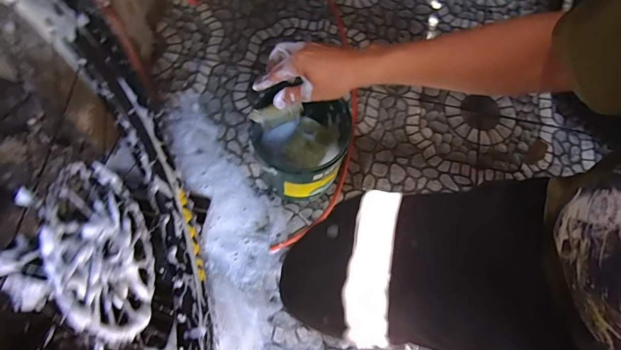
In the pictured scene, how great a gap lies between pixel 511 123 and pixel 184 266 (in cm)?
76.1

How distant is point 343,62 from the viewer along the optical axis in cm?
48.0

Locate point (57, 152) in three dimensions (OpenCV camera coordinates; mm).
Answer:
(-395, -35, 583)

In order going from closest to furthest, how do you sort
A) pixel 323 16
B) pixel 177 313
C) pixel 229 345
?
1. pixel 177 313
2. pixel 229 345
3. pixel 323 16

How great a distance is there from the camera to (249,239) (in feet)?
2.434

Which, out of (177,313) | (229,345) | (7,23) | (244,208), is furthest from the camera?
(244,208)

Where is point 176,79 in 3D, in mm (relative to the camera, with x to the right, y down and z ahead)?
(-308, -218, 854)

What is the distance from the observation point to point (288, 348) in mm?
674

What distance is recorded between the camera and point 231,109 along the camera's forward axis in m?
0.840

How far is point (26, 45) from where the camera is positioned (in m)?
0.504

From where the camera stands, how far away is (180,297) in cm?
62.0

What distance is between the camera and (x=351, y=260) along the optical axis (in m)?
0.422

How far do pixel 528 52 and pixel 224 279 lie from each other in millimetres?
601

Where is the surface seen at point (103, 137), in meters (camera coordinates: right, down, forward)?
(-0.394, -0.072, 0.712)

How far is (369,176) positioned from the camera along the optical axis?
799 millimetres

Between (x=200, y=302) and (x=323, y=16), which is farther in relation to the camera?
(x=323, y=16)

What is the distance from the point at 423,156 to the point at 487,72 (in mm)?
404

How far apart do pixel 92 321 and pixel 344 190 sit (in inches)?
21.73

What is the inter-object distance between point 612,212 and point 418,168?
0.553 m

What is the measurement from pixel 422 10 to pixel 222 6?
50.3 centimetres

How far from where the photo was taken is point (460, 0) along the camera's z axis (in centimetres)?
96.2

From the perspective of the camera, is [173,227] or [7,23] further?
[173,227]

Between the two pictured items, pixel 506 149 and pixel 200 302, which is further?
pixel 506 149
